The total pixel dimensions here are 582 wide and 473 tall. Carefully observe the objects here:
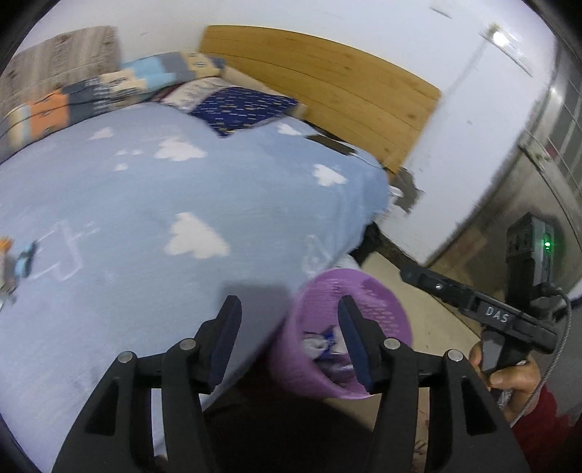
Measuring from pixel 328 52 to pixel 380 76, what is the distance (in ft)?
0.769

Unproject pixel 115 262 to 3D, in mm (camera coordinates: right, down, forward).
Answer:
(-235, 26, 233)

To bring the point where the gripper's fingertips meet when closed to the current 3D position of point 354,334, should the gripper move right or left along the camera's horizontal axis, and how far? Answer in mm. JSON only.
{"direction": "right", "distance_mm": 27}

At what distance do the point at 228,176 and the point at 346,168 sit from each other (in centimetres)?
32.9

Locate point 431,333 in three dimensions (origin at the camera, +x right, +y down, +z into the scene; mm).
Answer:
(632, 402, 793)

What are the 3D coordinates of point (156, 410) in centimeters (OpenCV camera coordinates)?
(-14.3, 18.1, 15.7)

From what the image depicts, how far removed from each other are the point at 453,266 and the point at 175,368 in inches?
42.99

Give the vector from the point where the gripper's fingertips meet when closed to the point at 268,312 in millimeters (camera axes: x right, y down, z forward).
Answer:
(-30, 60, 164)

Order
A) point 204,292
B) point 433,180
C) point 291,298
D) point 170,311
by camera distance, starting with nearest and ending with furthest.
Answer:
1. point 170,311
2. point 204,292
3. point 291,298
4. point 433,180

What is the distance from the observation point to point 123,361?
2.25 inches

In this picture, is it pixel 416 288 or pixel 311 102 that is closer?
pixel 311 102

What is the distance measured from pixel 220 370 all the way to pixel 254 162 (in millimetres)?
499

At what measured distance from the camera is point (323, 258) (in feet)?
1.357

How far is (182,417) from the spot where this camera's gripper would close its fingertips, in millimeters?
95

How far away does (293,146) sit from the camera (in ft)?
2.028

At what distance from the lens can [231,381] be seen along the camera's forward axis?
234mm

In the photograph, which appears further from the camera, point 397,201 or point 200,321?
point 397,201

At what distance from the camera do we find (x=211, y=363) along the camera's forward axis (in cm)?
6.7

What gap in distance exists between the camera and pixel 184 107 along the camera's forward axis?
642 mm

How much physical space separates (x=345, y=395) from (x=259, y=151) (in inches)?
21.89

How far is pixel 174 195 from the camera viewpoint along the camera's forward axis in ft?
1.155

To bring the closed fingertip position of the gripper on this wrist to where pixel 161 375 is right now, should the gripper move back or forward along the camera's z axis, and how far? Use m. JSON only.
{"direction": "back", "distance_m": 0.071}

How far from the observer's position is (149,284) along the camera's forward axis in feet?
0.776

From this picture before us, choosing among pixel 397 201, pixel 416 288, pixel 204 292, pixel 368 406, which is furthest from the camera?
pixel 416 288

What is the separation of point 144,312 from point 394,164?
85.9 cm

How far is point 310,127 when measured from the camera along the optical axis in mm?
770

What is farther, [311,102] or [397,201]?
[397,201]
